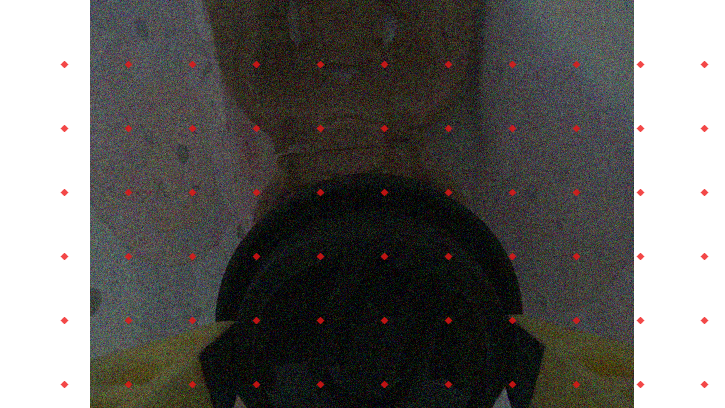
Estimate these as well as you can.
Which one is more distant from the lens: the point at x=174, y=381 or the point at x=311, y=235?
the point at x=311, y=235
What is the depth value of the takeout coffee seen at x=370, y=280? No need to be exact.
8 centimeters
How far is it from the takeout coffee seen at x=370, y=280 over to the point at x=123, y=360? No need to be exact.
6 centimeters
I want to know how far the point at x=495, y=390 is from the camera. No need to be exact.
9 centimeters
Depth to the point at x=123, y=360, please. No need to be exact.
7 centimeters
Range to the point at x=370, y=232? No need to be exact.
8 centimeters
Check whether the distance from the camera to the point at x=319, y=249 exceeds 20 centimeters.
no
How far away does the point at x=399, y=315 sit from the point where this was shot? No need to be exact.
9 centimeters
